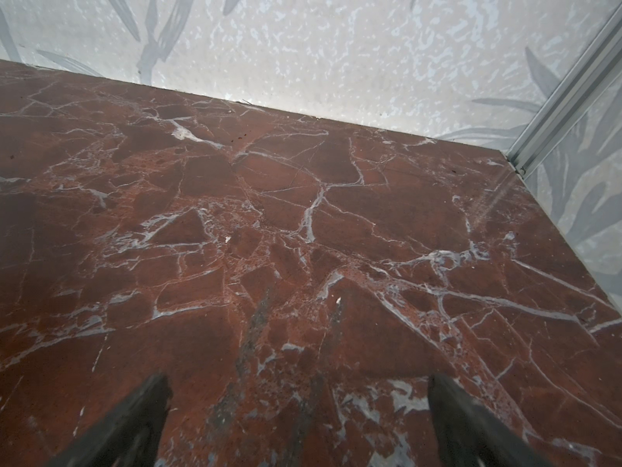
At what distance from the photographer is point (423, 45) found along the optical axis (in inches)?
14.26

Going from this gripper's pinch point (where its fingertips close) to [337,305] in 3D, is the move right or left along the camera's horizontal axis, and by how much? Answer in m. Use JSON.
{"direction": "right", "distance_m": 0.026}

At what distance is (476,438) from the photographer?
0.071 m

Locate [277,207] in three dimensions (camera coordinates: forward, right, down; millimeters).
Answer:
(253, -33, -23)

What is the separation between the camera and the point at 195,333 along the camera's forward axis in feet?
0.545

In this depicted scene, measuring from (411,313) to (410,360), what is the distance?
0.034 m

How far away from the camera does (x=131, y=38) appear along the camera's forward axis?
0.363m

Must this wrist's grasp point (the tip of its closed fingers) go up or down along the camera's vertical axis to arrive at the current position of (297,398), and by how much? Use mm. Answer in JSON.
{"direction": "down", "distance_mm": 40}

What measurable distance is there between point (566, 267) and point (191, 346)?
0.342 m

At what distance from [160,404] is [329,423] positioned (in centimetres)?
10.1

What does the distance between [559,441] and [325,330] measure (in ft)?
0.496

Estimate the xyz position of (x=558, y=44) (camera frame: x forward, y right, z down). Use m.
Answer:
(0.358, 0.315, -0.227)

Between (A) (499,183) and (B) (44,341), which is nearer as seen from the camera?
(B) (44,341)

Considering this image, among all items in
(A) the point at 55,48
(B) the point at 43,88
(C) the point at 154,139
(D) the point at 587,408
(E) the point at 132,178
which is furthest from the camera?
(A) the point at 55,48

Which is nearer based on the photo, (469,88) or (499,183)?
(499,183)

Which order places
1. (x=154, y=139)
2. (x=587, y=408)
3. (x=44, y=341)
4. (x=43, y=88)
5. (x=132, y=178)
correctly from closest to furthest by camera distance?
(x=44, y=341), (x=587, y=408), (x=132, y=178), (x=154, y=139), (x=43, y=88)

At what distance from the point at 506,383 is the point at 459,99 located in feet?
1.207

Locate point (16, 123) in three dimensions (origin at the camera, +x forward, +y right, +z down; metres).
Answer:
(0.266, -0.321, -0.112)

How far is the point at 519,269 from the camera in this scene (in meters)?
0.257

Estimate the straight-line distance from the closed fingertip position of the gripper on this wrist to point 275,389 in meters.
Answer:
0.073

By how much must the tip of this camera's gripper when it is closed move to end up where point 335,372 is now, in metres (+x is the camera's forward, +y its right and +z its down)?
(0.074, 0.022, 0.032)

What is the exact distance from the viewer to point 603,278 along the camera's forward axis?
32.9 centimetres

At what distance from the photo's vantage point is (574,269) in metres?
0.270

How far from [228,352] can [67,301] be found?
0.366ft

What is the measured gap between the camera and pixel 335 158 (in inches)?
12.80

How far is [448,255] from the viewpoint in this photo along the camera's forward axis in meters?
0.253

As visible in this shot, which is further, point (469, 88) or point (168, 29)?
point (469, 88)
